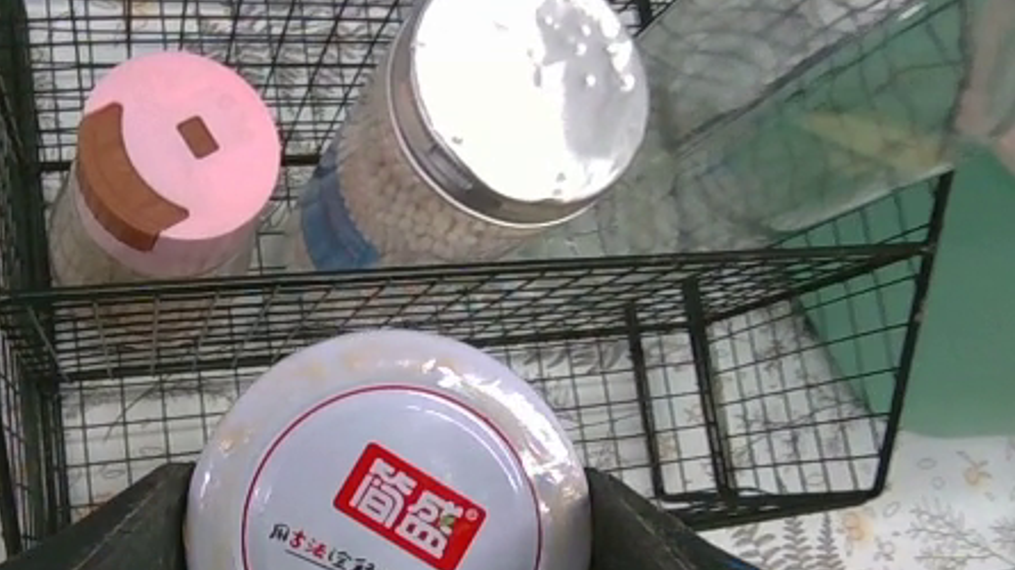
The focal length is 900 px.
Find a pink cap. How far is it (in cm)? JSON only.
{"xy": [176, 131], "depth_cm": 20.7}
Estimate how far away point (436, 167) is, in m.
0.190
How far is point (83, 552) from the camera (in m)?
0.102
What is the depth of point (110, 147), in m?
0.202
